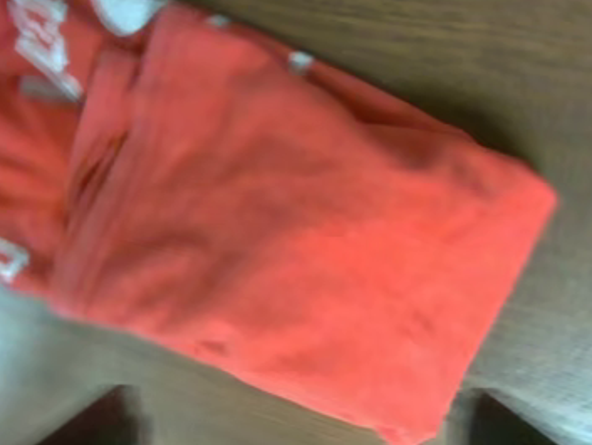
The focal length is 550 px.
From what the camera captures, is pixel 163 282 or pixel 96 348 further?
pixel 96 348

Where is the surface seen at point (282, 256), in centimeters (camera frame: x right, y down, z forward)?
(-0.6, 1.5, 24.0)

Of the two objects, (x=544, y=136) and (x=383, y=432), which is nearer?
(x=544, y=136)

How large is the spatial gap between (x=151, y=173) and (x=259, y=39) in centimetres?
7.8

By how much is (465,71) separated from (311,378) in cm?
15.5

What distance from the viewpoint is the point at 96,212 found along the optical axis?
10.06 inches

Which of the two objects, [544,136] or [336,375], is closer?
[544,136]

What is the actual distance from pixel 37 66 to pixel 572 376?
0.293 meters

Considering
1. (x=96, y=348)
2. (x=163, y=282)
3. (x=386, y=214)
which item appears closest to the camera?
(x=386, y=214)

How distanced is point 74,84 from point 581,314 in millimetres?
258

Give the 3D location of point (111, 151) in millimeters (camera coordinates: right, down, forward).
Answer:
(-87, -33, 256)

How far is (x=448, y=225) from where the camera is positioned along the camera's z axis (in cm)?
22.4

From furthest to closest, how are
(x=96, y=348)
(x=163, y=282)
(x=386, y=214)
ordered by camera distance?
(x=96, y=348)
(x=163, y=282)
(x=386, y=214)

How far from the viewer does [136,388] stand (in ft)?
1.023

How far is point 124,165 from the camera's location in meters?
0.252

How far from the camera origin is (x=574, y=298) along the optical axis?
240 millimetres

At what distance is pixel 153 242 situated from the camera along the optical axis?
0.827 ft

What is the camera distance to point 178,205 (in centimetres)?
25.0

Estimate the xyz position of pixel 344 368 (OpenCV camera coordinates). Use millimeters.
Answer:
(22, 67, 252)

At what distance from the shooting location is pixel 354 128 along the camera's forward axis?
8.95 inches

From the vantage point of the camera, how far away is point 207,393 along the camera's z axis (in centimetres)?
30.0

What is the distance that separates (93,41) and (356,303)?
172 millimetres

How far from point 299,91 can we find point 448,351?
0.437 ft
